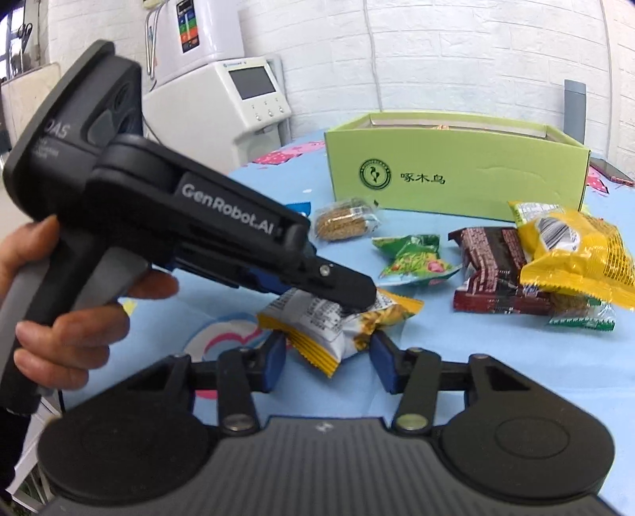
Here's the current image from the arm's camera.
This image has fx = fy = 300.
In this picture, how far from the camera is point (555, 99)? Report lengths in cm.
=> approx. 49.2cm
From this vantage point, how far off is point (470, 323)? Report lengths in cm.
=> approx. 17.4cm
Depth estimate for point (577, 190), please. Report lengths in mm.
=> approx. 207mm
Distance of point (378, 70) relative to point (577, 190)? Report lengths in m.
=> approx. 0.660m
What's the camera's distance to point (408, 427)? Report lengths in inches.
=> approx. 2.2in
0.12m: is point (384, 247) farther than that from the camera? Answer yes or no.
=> yes
